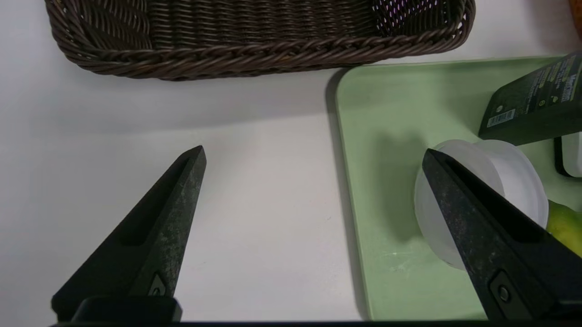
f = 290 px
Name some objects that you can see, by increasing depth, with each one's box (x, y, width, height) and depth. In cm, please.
white plastic cup: [415, 140, 134, 130], 20.6 cm
green fruit: [547, 201, 35, 56], 25.1 cm
brown wicker basket: [45, 0, 430, 80], 28.4 cm
green tray: [337, 58, 245, 262], 30.8 cm
white and black object: [554, 132, 28, 46], 30.9 cm

